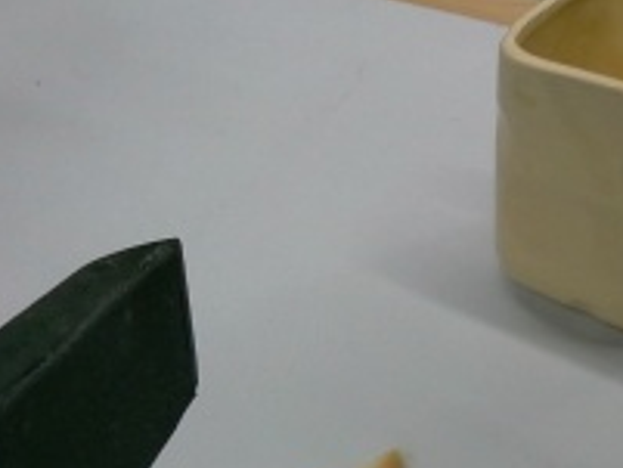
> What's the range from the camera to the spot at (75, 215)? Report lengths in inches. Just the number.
14.0
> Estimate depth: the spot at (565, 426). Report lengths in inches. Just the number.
8.7
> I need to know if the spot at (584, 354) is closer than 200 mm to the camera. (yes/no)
No
